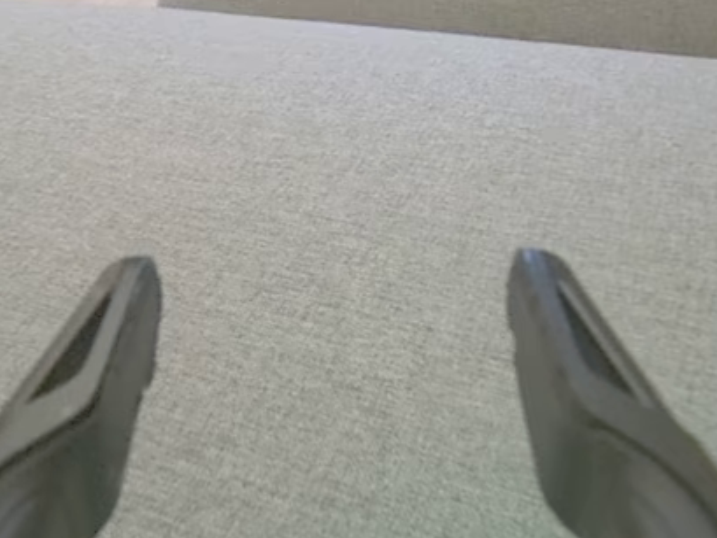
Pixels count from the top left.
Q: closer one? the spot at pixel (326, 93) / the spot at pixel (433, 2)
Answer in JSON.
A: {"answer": "spot at pixel (326, 93)"}
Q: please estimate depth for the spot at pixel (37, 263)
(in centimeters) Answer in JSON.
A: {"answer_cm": 23.6}
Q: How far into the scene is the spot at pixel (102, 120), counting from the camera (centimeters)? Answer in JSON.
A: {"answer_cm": 29.8}
